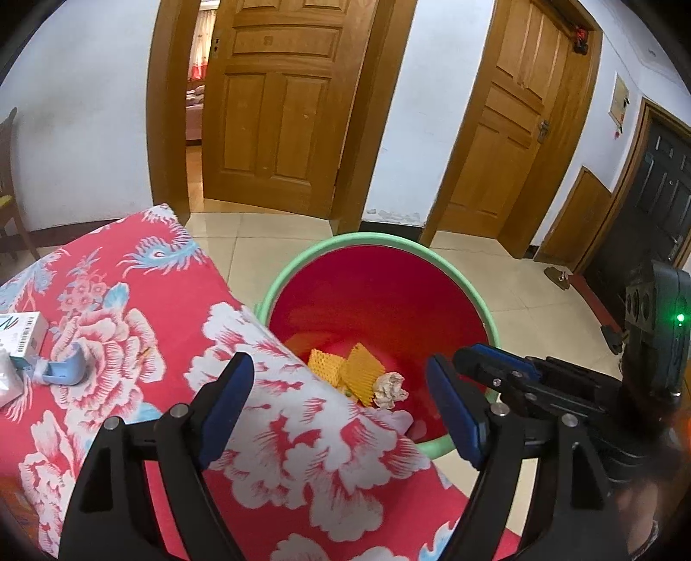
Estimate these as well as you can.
* **depth reading for the point at (299, 484):** 11 cm
* **the point at (316, 308) depth:** 35 cm
* **the red bin at (380, 298) z-depth:** 37 cm
* **range the point at (316, 308) to the red bin at (380, 298):** 9 cm
* **z offset the point at (426, 223) from the point at (200, 266):** 113 cm
